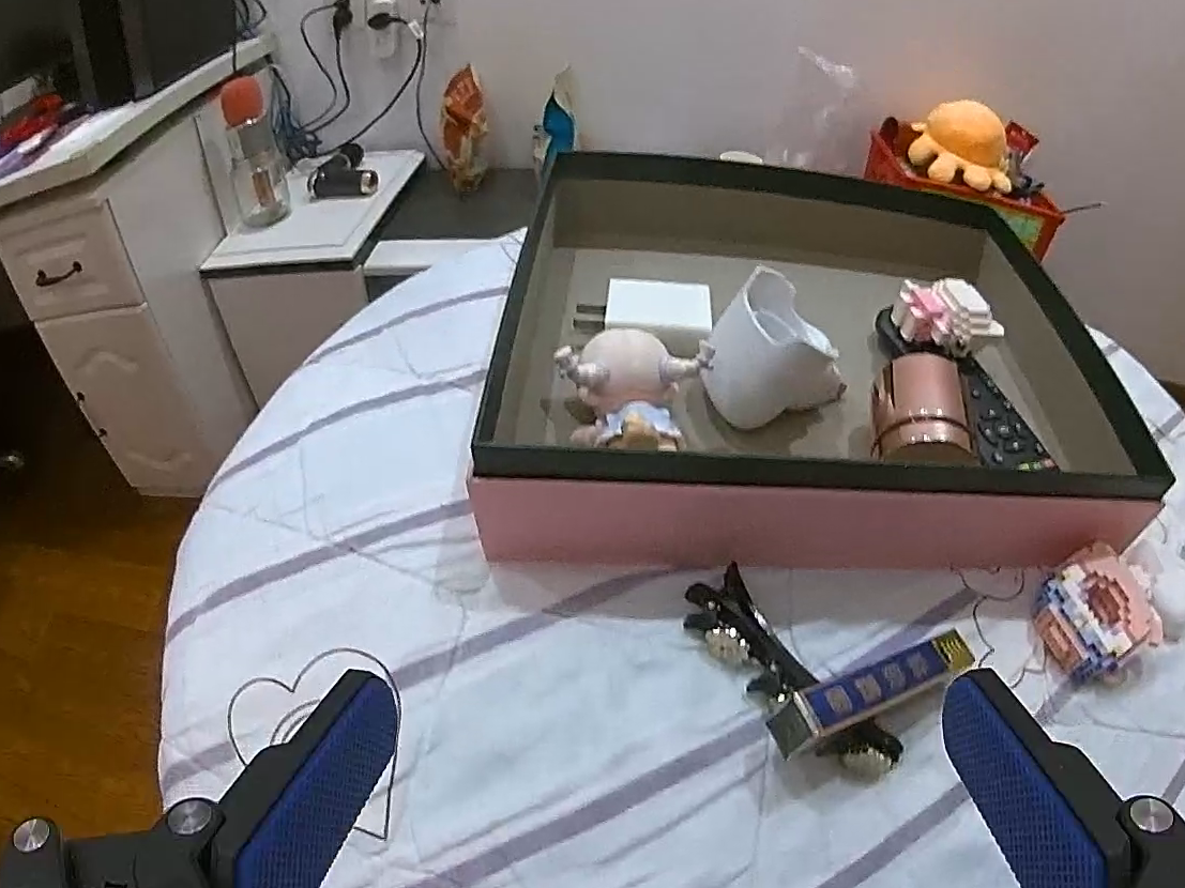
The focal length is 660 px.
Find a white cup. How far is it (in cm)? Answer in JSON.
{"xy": [766, 365], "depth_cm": 25.4}
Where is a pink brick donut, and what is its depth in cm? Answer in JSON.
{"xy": [1098, 622], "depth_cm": 21.7}
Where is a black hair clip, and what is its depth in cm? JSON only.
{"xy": [734, 638], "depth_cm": 21.6}
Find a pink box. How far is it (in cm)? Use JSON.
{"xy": [820, 520], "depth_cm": 22.3}
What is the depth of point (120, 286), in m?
0.676
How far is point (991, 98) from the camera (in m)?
0.974
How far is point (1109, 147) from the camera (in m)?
1.007
